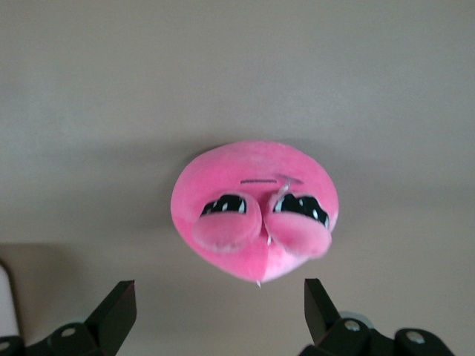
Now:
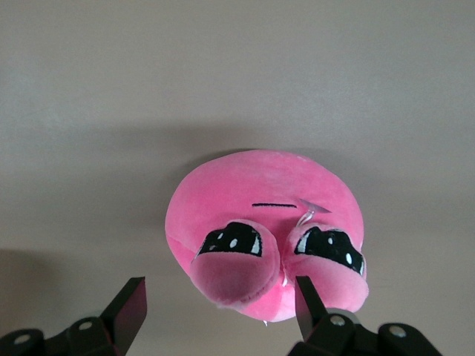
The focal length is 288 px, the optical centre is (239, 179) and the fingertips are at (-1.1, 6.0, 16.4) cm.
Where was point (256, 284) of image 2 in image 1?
[242, 232]
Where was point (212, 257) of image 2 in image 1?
[208, 218]
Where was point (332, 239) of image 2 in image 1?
[303, 201]
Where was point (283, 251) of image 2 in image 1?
[264, 212]
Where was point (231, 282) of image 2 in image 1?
[223, 232]
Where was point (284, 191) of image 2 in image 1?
[266, 170]
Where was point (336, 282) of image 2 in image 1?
[304, 230]
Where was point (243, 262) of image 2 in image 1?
[232, 218]
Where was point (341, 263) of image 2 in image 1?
[306, 217]
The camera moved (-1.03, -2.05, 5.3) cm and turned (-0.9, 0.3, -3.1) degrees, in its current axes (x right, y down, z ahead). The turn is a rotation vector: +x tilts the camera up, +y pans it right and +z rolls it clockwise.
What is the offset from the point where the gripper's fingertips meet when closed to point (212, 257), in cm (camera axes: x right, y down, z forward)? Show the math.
Match in image 1: (208, 218)
Lens distortion: small
Corrected for the turn = (208, 218) rotated by (0.9, -0.3, 3.1) degrees = (205, 212)
Shift in y = 212 − 257 = -45 px
Pixels from centre = 212 − 179 = 33 px
Depth = (focal length × move down − pixels from centre × move ahead) ÷ shift = (288 × (-2.05) − 33 × 5.3) ÷ (-45) = (-590.4 − 174.9) ÷ (-45) = -765.3 ÷ (-45) = 17.0 cm
Right of the camera = (x − centre x) × depth ÷ focal length = (212 − 239) × 17.0 ÷ 288 = -1.6 cm
Down from the camera = (y − centre y) × depth ÷ focal length = (257 − 179) × 17.0 ÷ 288 = 4.6 cm
Offset = (right, down, depth) − fingertips = (-1.6, 4.6, 17.0) − (-1.1, 6.0, 16.4) = (-0.5, -1.4, 0.6) cm
Would closing now pinch that exact spot? maybe
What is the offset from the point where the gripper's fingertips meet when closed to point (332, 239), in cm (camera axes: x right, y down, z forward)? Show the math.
Match in image 1: (303, 201)
Lens distortion: small
Corrected for the turn = (303, 201) rotated by (0.9, -0.3, 3.1) degrees = (300, 200)
Shift in y = 200 − 239 = -39 px
Pixels from centre = 200 − 179 = 21 px
Depth = (focal length × move down − pixels from centre × move ahead) ÷ shift = (288 × (-2.05) − 21 × 5.3) ÷ (-39) = (-590.4 − 111.3) ÷ (-39) = -701.7 ÷ (-39) = 18.0 cm
Right of the camera = (x − centre x) × depth ÷ focal length = (332 − 239) × 18.0 ÷ 288 = 5.8 cm
Down from the camera = (y − centre y) × depth ÷ focal length = (239 − 179) × 18.0 ÷ 288 = 3.8 cm
Offset = (right, down, depth) − fingertips = (5.8, 3.8, 18.0) − (-1.1, 6.0, 16.4) = (6.9, -2.2, 1.6) cm
Would closing now pinch that exact spot? no
